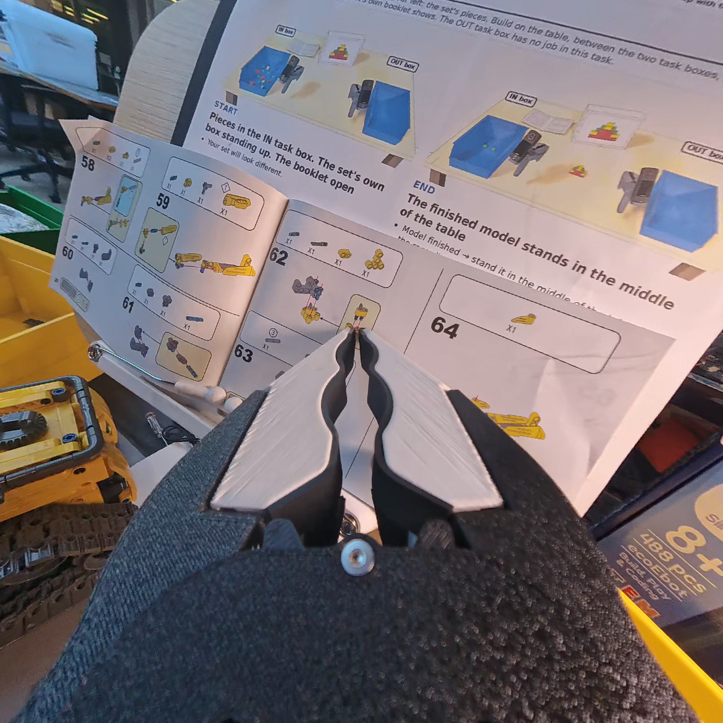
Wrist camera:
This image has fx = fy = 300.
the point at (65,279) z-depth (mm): 224
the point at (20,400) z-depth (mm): 208
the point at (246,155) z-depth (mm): 174
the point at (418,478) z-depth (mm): 69
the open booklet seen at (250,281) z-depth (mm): 170
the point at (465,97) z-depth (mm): 140
